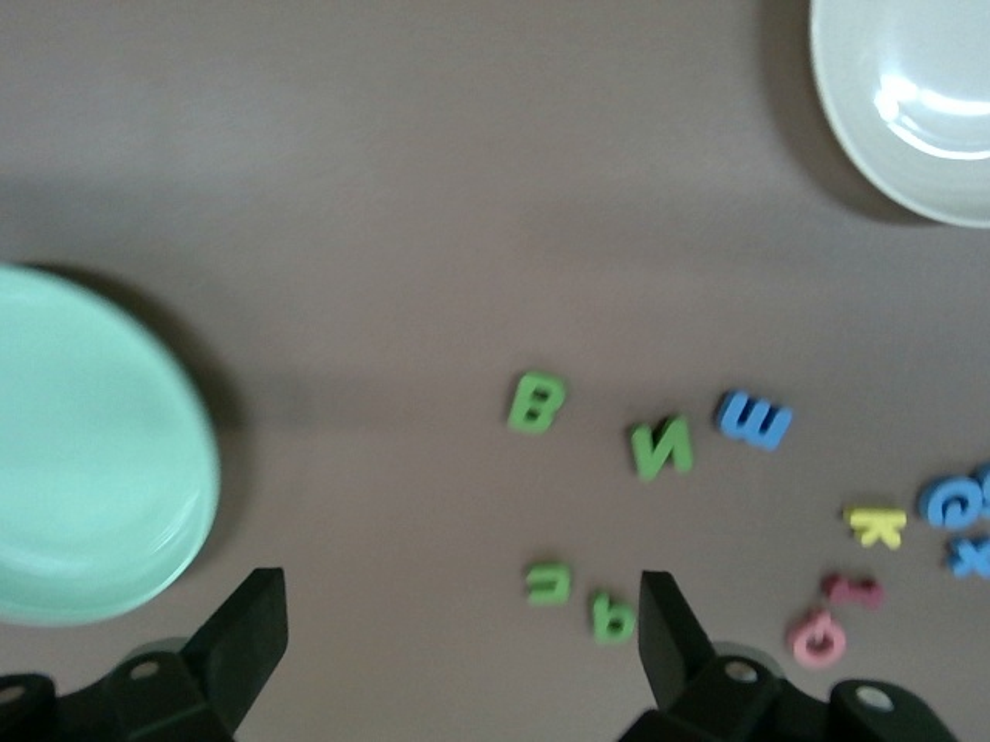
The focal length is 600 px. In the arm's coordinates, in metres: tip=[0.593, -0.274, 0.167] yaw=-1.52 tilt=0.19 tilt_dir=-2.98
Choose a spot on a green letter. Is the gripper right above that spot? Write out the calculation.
Green letter: at (542, 393)
Spot straight below the gripper: (474, 405)
Error right in the image ≈ 0.037 m
Error up in the image ≈ 0.006 m
Image right, in the arm's axes = (cos(yaw), sin(yaw)) = (cos(-1.52), sin(-1.52)) = (0.051, -0.999)
Image up, in the arm's axes = (-sin(yaw), cos(yaw)) = (0.999, 0.051)
Move = error right · image right + error up · image up = 0.037 · (0.051, -0.999) + 0.006 · (0.999, 0.051) = (0.008, -0.037) m
Goal = tip + move = (0.593, -0.274) + (0.008, -0.037) = (0.601, -0.311) m
Distance to move = √(0.008² + (-0.037)²) = 0.038 m
Lined up (within 0.02 m)? 0.038 ≥ 0.02, so no
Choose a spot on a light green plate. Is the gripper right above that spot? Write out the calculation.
Light green plate: at (109, 449)
Spot straight below the gripper: (474, 405)
Error right in the image ≈ -0.201 m
Error up in the image ≈ -0.019 m
Image right, in the arm's axes = (cos(yaw), sin(yaw)) = (cos(-1.52), sin(-1.52)) = (0.051, -0.999)
Image up, in the arm's axes = (-sin(yaw), cos(yaw)) = (0.999, 0.051)
Move = error right · image right + error up · image up = -0.201 · (0.051, -0.999) + (-0.019) · (0.999, 0.051) = (-0.029, 0.200) m
Goal = tip + move = (0.593, -0.274) + (-0.029, 0.200) = (0.564, -0.074) m
Distance to move = √((-0.029)² + 0.200²) = 0.202 m
Lined up (within 0.02 m)? 0.202 ≥ 0.02, so no
